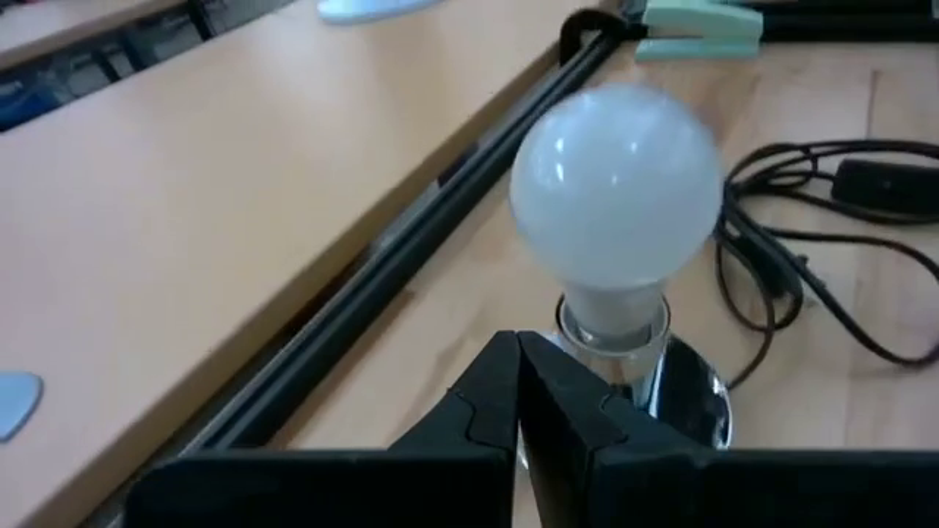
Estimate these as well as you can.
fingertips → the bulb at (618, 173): 2 in
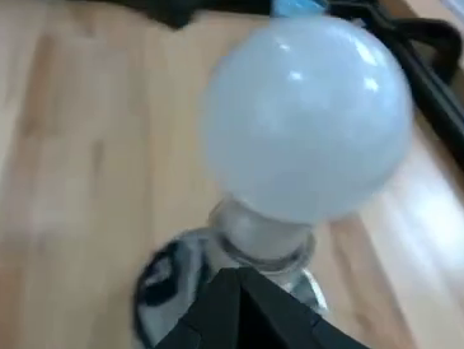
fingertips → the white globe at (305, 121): 2 in
